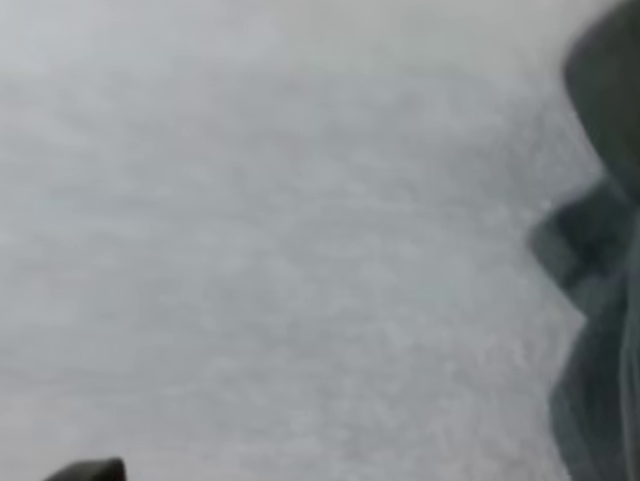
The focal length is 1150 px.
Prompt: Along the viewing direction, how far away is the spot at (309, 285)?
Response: roughly 45.0 centimetres

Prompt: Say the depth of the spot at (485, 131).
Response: roughly 44.8 centimetres

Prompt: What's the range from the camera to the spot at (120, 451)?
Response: roughly 45.0 centimetres

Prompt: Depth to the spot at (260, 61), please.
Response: roughly 53.2 centimetres

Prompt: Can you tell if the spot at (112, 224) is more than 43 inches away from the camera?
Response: no

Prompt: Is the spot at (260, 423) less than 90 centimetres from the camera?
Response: yes

